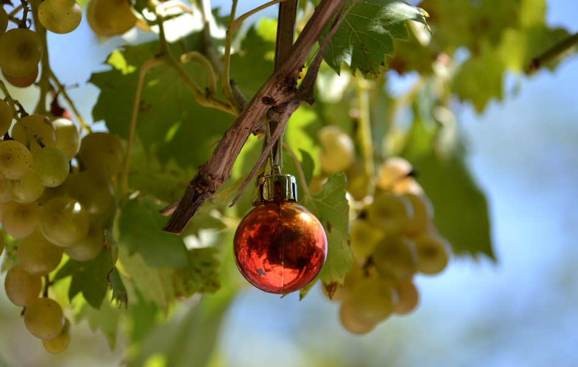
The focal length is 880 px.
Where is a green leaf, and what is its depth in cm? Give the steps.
Pixel: (160, 106)
Opposite edges: (107, 62), (212, 147)
Span in pixels = sqrt((212 - 107)**2 + (147 - 62)**2) = 135 px
Real span ~ 5.9 cm
Depth = focal length * real span / span in pixels = 880 * 5.9 / 135 = 38.5 cm
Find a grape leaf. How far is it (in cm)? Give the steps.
Pixel: (334, 229)
Opposite edges: (332, 174), (332, 285)
Span in pixels = 285 - 174 = 111 px
Real span ~ 4.2 cm
Depth = focal length * real span / span in pixels = 880 * 4.2 / 111 = 33.3 cm
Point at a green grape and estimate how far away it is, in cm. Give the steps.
Pixel: (64, 221)
Opposite edges: (40, 210), (87, 232)
Span in pixels = sqrt((87 - 40)**2 + (232 - 210)**2) = 52 px
Real span ~ 1.8 cm
Depth = focal length * real span / span in pixels = 880 * 1.8 / 52 = 30.5 cm
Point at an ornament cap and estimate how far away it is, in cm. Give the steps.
Pixel: (278, 186)
Opposite edges: (259, 183), (296, 189)
Span in pixels = sqrt((296 - 259)**2 + (189 - 183)**2) = 37 px
Real span ~ 1.2 cm
Depth = focal length * real span / span in pixels = 880 * 1.2 / 37 = 28.5 cm
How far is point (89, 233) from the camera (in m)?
0.32
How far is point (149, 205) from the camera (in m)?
0.35
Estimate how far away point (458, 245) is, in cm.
56.4
